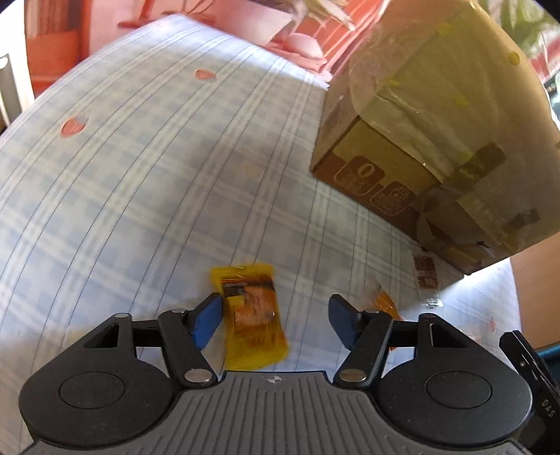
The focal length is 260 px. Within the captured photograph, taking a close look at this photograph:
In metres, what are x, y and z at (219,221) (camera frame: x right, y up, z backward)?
(-0.043, 0.011, -0.190)

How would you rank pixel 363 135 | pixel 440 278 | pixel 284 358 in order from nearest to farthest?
pixel 284 358 → pixel 363 135 → pixel 440 278

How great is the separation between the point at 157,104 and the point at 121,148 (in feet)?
0.213

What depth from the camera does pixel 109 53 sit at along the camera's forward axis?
21.2cm

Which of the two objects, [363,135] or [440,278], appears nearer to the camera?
[363,135]

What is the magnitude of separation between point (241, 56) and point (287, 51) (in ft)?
0.585

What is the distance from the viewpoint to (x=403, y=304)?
0.236 m

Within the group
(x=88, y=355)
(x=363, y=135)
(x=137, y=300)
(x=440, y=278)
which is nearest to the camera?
(x=88, y=355)

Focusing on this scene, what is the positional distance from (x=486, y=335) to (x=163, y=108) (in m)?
0.533

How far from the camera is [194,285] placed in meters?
0.163

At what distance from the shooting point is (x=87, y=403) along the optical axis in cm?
4.0

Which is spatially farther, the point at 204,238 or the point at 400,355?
the point at 400,355

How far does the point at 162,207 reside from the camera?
17.5 centimetres

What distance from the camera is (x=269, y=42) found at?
0.399m

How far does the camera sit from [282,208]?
0.219m

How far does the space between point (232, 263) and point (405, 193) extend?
17.1 centimetres

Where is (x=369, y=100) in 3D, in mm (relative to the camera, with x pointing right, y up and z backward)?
(68, 100, -164)

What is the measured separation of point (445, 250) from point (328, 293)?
7.22 inches

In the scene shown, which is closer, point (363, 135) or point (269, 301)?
point (269, 301)

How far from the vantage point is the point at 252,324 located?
15.7cm

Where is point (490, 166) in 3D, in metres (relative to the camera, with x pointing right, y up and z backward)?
(0.184, 0.060, -0.162)

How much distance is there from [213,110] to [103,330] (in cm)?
22.5

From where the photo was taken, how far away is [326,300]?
201 mm
